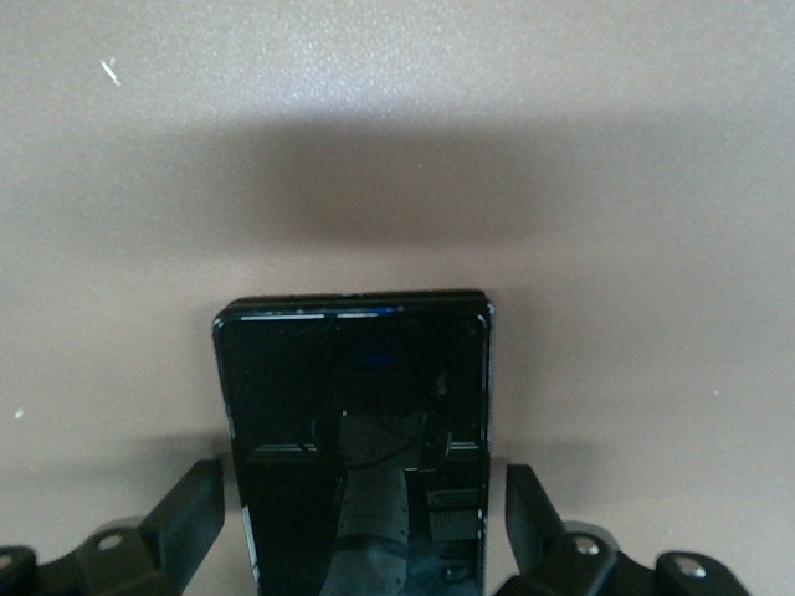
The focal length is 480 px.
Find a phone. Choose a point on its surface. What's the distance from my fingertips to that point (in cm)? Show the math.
Where the fingertips would meet: at (369, 474), depth ≈ 16.4 cm
Phone: at (357, 394), depth ≈ 12.8 cm
Ahead = object depth − fingertip depth = 12.8 − 16.4 = -3.6 cm
Right of the fingertips ≈ -0.1 cm
Down from the fingertips ≈ -3.5 cm
Total distance = √(ahead² + right² + down²) = √((-3.6)² + (-0.1)² + (-3.5)²) = 5.0 cm
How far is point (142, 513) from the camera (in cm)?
15.2
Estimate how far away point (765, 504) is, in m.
0.16
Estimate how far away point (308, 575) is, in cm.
14.7
